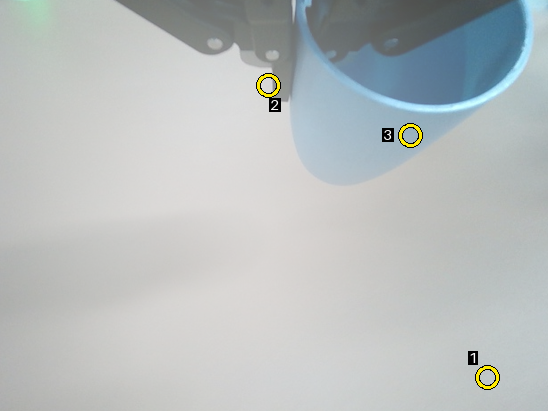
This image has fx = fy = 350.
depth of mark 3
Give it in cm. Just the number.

11.5

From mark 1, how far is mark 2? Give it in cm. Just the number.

45.0

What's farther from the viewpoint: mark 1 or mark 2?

mark 2

